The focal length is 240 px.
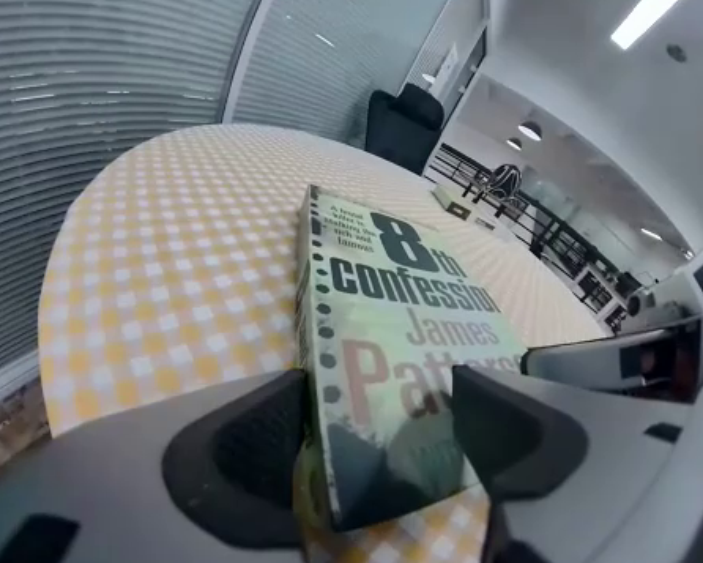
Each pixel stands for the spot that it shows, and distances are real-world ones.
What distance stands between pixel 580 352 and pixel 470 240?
370 millimetres

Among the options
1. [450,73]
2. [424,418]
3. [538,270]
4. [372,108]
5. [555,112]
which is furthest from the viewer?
[555,112]

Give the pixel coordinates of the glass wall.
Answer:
(101, 90)

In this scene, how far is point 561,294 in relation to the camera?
1.551ft

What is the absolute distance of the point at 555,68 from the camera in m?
1.68

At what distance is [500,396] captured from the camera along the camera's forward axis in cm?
6.1

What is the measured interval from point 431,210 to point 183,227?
0.45 m

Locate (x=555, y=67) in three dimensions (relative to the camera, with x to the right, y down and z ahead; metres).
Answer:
(2.596, -2.714, 1.669)

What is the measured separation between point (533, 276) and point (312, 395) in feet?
1.89

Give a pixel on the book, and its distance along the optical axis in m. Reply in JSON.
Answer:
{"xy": [383, 343], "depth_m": 0.118}

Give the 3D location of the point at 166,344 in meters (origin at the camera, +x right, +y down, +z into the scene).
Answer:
(-0.093, 0.033, 0.104)

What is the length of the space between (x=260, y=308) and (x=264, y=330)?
1.6 centimetres

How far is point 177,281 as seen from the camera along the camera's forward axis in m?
0.13

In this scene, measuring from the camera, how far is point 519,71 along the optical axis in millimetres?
1953

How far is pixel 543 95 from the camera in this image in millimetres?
1967

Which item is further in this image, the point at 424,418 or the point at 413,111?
the point at 413,111

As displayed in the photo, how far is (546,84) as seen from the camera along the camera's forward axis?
1.87 metres

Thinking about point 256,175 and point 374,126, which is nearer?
point 256,175

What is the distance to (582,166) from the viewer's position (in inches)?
116.05
